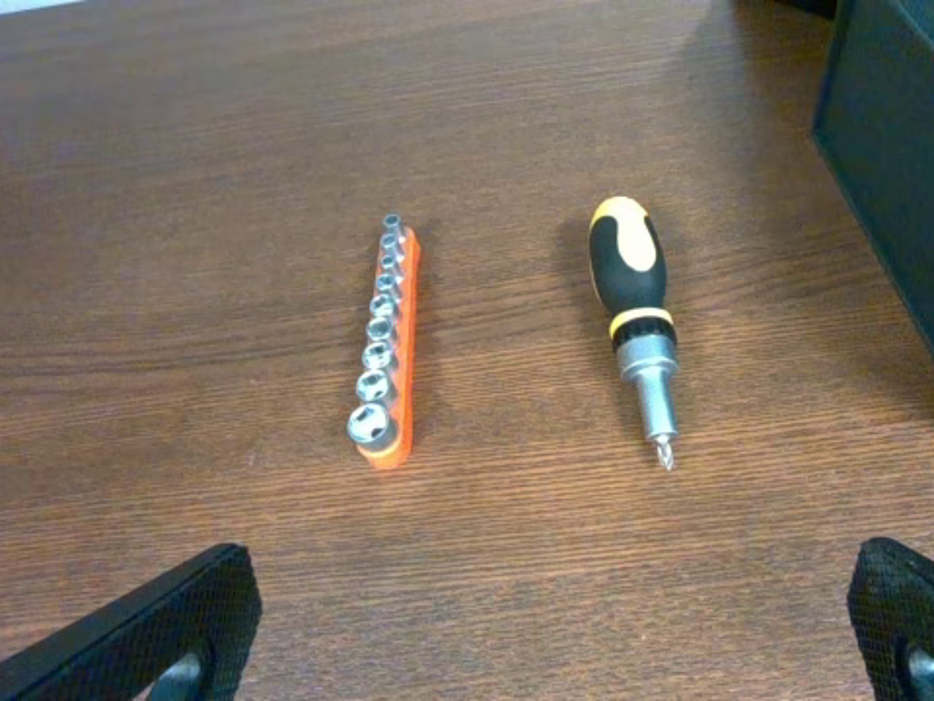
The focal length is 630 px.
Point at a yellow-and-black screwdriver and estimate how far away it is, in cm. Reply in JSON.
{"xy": [627, 259], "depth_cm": 24.8}
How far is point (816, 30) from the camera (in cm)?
37.2
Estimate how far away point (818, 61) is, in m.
0.35
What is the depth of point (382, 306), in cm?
26.3
